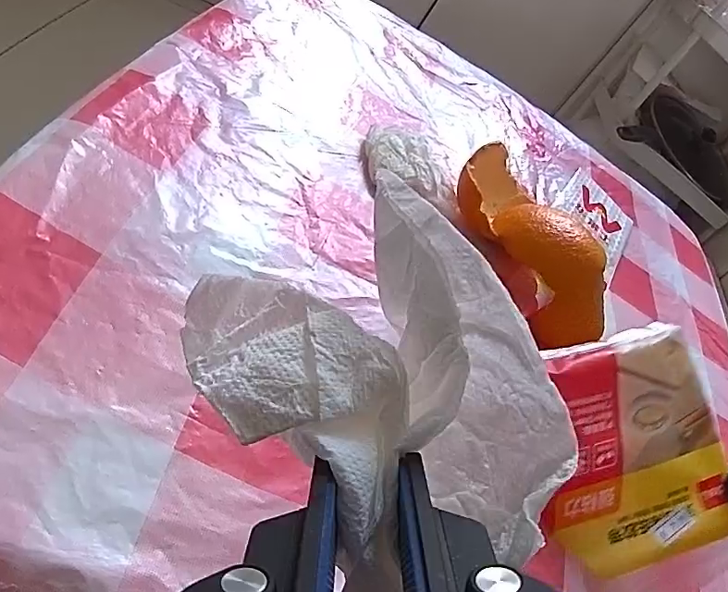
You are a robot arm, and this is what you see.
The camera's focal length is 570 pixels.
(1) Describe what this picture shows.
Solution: A gripper holds a white paper towel above a table with a red and white checkered plastic cover, where there are also pieces of orange peel, a crumpled white wad, a small white packet with a red mark and a red and yellow package.
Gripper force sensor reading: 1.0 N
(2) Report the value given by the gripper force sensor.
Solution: 1.0 N
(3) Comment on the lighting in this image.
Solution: Bright light glares off the shiny table cover, washing out part of it near the top.
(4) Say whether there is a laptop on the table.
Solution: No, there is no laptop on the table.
(5) The point at (566, 545): more than 4 in from the lens or not?
Solution: Yes.
(6) Which of the two, the point at (289, 531) or the point at (42, 514), is further from the camera?
Solution: point at (42, 514)
(7) Could you figure out which of the point at (672, 111) and the white crumpled paper towel at (364, 393) is farther away?
Solution: point at (672, 111)
